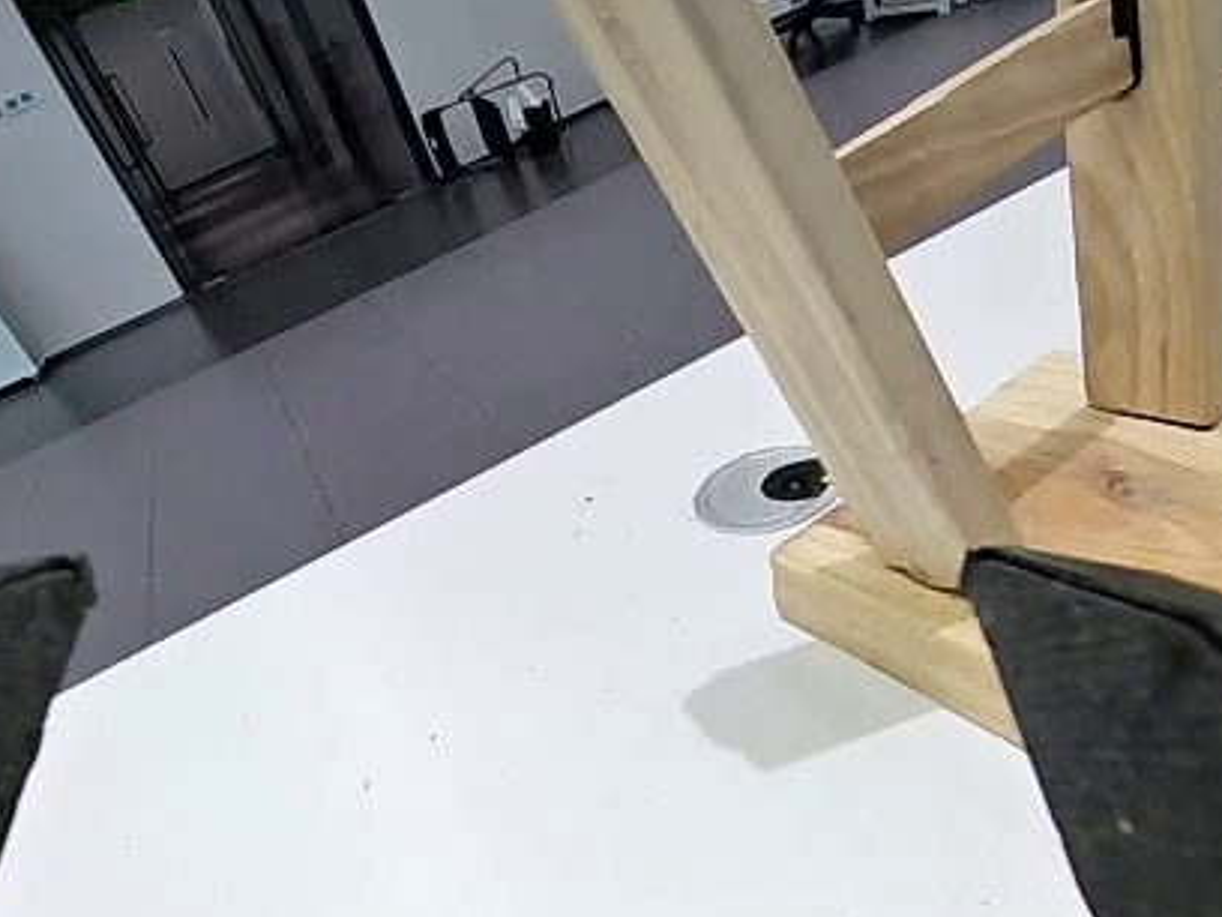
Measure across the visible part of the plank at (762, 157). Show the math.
Actual span ~ 3.8 cm
Endpoints: (676, 208), (819, 125)
Span in the image = sqrt((819 - 676)**2 + (208 - 125)**2) = 165 px
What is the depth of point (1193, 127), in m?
0.24
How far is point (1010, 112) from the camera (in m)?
0.23
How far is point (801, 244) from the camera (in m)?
0.19
